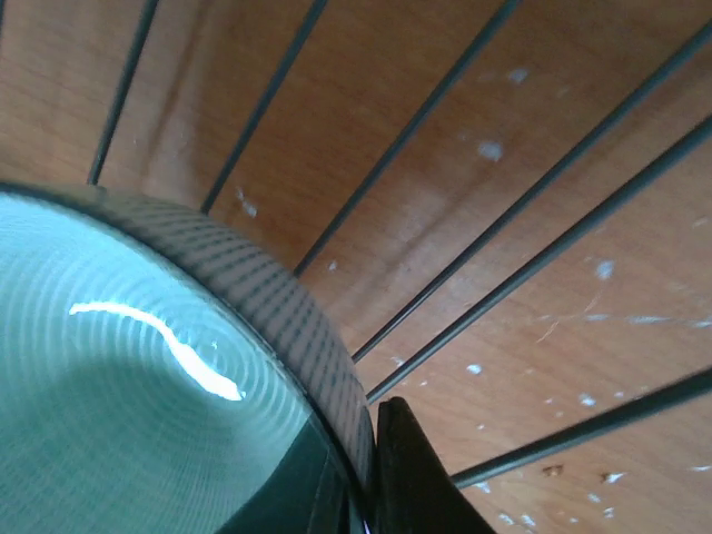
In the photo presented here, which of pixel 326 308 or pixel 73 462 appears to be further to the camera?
pixel 326 308

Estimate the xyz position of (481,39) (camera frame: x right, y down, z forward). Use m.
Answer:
(0.028, -0.051, 0.097)

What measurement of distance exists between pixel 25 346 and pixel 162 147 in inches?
2.56

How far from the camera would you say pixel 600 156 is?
10.6 centimetres

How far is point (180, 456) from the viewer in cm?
12.6

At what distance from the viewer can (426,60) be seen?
0.333 feet

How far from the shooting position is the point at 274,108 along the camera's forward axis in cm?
11.6

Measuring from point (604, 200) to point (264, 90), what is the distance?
0.305ft

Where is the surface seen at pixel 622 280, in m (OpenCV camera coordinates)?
(0.076, 0.005, 0.123)

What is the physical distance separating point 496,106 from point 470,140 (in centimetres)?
1.0

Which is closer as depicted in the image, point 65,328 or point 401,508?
point 401,508

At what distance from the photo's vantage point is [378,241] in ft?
0.437

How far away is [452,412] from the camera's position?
0.171m

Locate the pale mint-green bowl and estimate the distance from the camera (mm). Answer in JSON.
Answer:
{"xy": [135, 379], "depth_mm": 124}

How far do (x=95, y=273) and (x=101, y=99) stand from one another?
0.055 meters

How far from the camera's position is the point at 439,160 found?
0.377ft

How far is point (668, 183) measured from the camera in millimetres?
106

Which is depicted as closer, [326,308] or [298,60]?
[298,60]
